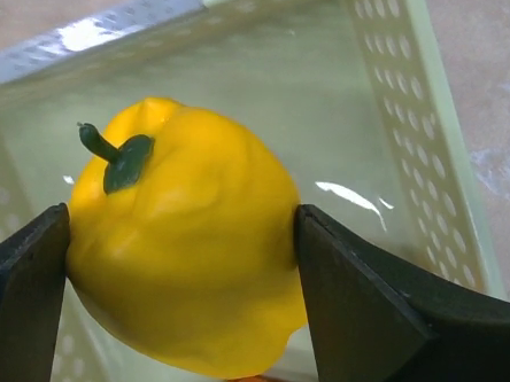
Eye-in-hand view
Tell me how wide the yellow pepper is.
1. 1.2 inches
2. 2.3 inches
2. 2.3 inches
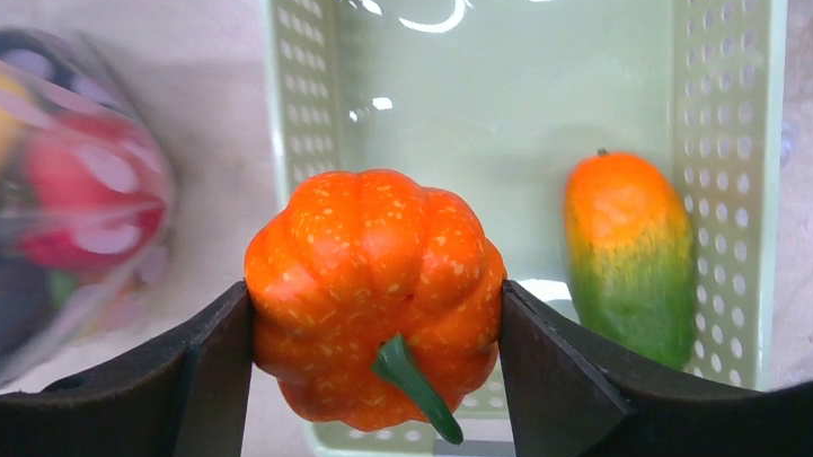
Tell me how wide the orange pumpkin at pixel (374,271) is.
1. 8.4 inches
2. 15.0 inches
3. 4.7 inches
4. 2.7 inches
4. 2.7 inches
